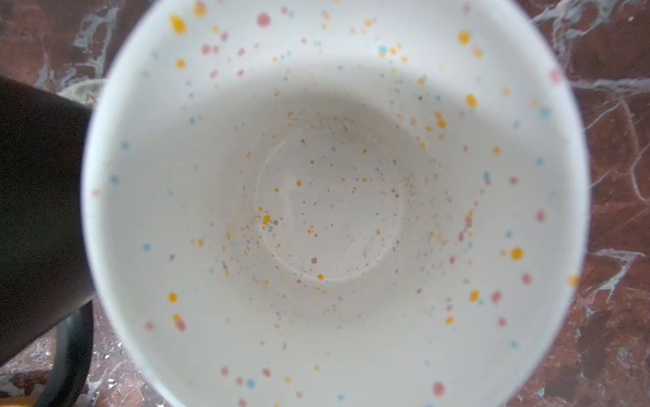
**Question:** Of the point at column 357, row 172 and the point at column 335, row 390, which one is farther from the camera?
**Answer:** The point at column 357, row 172.

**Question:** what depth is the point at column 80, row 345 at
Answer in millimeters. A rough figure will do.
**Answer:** 113 mm.

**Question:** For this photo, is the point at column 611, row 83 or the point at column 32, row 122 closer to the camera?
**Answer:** The point at column 32, row 122.

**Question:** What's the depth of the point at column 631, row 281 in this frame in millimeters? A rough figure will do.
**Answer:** 164 mm.

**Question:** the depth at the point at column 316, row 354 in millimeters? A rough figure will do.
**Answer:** 73 mm.

